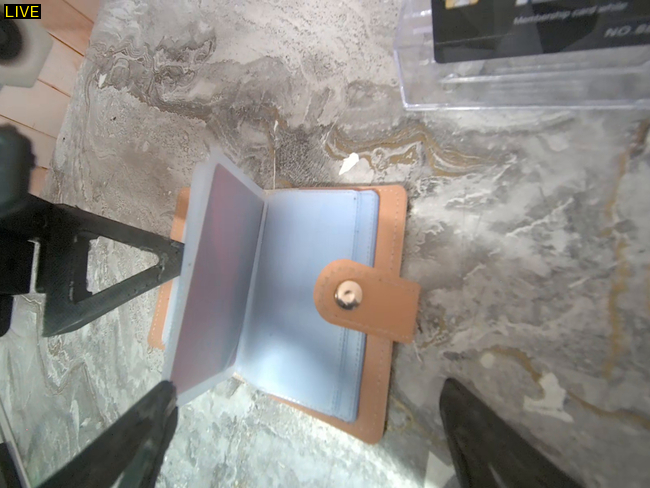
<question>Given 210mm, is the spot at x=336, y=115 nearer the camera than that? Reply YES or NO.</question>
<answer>YES</answer>
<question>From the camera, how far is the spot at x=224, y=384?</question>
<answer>160mm</answer>
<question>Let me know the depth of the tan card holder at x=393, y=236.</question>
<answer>124mm</answer>
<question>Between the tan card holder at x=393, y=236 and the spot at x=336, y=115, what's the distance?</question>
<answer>76mm</answer>
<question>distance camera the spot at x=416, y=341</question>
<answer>117mm</answer>
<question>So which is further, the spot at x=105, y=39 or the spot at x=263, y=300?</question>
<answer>the spot at x=105, y=39</answer>
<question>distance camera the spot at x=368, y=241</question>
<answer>125mm</answer>
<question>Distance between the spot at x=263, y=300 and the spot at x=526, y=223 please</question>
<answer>119mm</answer>
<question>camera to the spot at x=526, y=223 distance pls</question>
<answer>107mm</answer>
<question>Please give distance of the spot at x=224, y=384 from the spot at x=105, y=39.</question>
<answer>454mm</answer>
